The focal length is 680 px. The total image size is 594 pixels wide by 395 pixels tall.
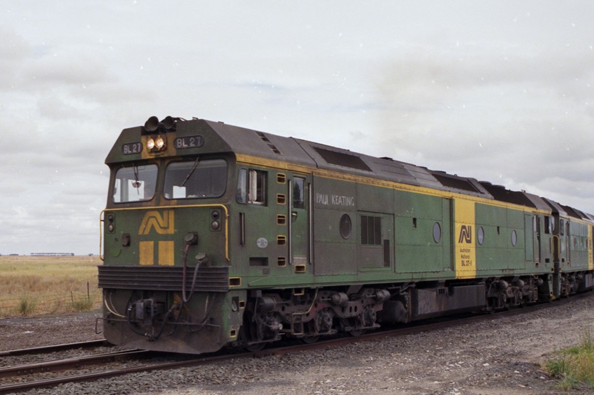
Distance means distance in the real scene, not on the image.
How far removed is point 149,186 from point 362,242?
487cm

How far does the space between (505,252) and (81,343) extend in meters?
14.1

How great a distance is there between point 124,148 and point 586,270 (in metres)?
27.6

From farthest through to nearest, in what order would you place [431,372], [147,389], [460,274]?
[460,274], [431,372], [147,389]

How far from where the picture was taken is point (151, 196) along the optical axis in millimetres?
12144

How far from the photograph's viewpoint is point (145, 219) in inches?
475

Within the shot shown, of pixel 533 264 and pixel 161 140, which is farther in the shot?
pixel 533 264

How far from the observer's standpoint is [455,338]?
593 inches

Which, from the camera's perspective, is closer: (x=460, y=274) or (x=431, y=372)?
(x=431, y=372)

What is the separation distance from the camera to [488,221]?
21.1 metres

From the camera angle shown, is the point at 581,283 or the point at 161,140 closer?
the point at 161,140

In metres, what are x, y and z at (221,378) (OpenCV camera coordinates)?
(-1.14, 2.71, 10.12)

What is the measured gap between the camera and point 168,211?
11.8 metres

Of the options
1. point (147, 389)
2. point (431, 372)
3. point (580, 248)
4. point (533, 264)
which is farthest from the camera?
point (580, 248)

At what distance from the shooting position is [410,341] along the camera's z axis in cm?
1451

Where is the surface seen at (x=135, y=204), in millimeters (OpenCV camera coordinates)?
(-2949, 134, 12296)

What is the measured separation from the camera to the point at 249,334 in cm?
1226

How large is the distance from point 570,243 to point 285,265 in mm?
21439

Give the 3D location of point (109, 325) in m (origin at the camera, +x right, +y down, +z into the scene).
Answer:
(-3.41, 2.33, 12.24)

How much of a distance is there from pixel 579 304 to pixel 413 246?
11827mm

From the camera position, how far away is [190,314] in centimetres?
1124

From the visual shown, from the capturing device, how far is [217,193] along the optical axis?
37.3 ft

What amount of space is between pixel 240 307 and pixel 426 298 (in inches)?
293
